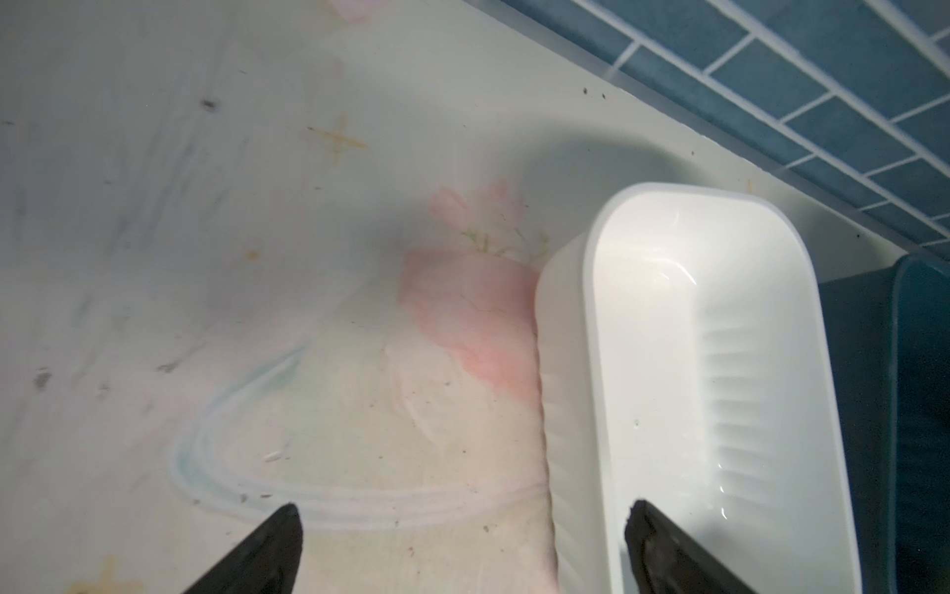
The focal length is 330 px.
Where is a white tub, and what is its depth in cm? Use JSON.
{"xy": [690, 413], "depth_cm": 23.7}
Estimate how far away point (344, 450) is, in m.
0.17
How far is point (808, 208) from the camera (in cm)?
31.1
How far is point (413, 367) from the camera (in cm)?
18.2
